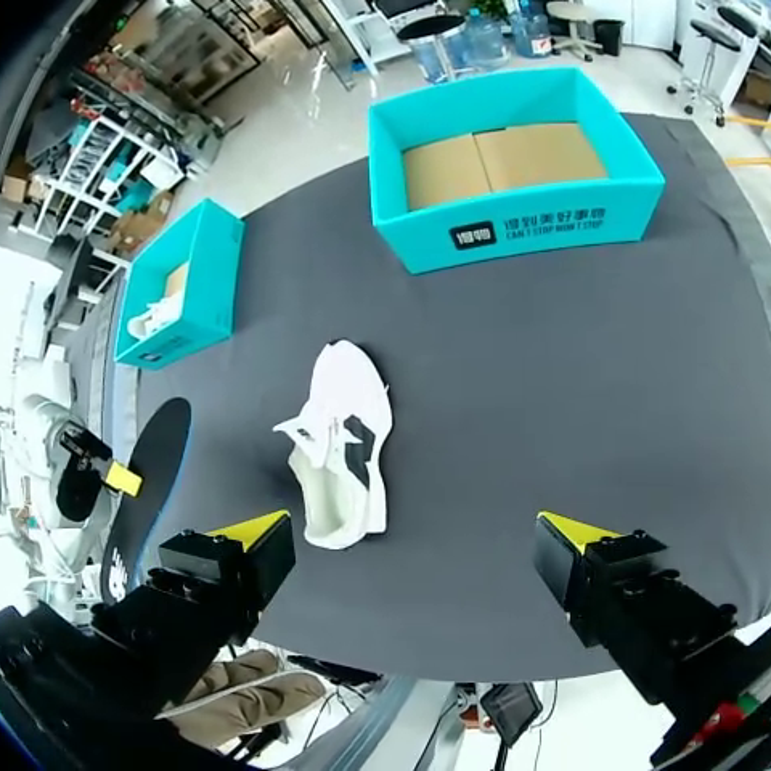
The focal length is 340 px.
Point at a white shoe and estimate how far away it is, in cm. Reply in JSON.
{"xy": [342, 426], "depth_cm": 42.2}
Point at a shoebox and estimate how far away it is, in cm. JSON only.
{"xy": [503, 164], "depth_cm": 46.7}
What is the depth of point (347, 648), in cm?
46.3
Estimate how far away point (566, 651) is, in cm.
35.5
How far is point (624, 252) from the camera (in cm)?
39.7
